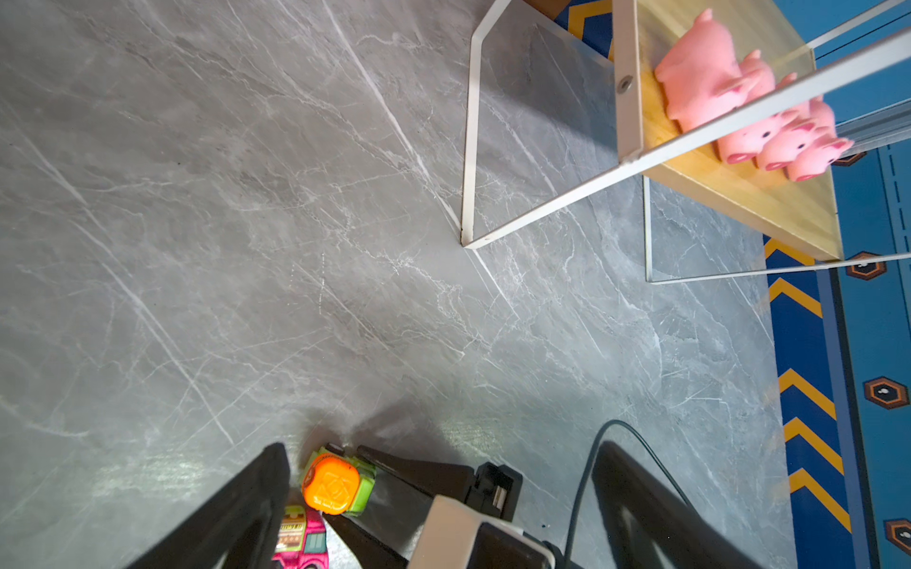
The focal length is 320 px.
**Question:** How far ahead along the tool axis is the pink truck at column 302, row 534 from the TCP?
**Answer:** 4.2 cm

**Question:** What left-right shift would put the TCP in line with the pink truck at column 302, row 534?
**Answer:** left by 8.0 cm

**Question:** In the robot's wrist image, does the tool tip move up or down to aim at the pink truck at column 302, row 534?
**Answer:** down

